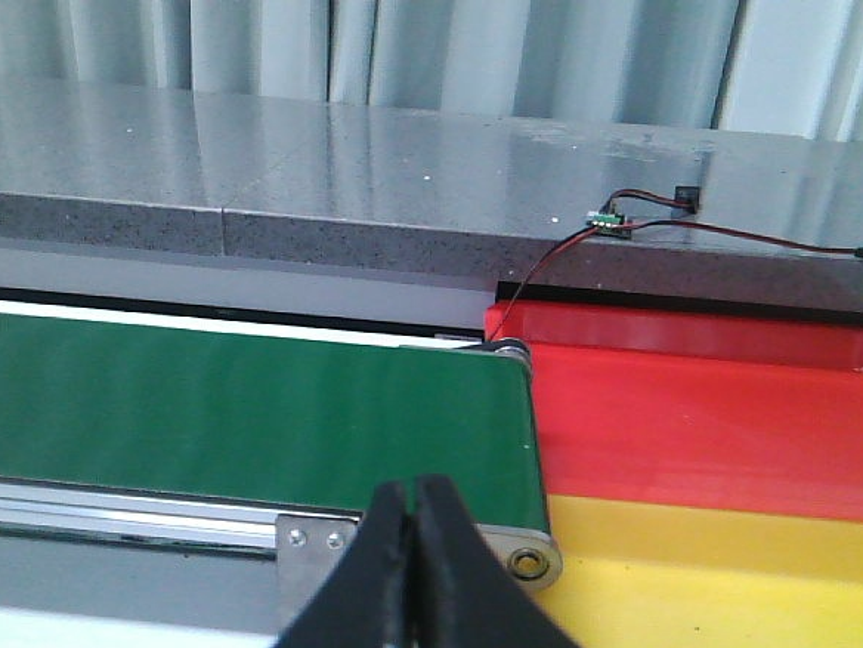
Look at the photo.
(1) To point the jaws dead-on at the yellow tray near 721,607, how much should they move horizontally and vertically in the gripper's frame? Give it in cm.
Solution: 14.6 to the right / 17.1 down
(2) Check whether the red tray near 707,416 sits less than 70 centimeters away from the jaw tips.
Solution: Yes
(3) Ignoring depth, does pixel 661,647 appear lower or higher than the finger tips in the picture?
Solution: Lower
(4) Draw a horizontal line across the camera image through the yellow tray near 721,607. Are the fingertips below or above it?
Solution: Above
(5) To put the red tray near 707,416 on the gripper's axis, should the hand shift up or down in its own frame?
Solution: down
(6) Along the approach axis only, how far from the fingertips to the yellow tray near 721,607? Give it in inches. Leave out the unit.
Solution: 7.3
